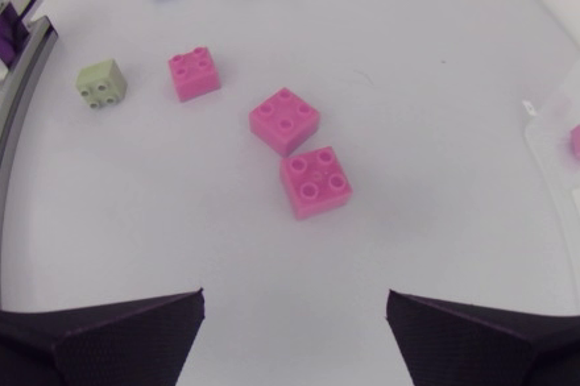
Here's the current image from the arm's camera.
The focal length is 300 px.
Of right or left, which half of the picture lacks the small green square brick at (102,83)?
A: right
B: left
A: right
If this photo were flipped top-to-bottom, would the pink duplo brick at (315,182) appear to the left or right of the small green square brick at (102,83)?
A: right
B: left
A: right
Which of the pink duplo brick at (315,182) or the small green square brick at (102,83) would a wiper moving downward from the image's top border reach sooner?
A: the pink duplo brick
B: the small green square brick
B: the small green square brick
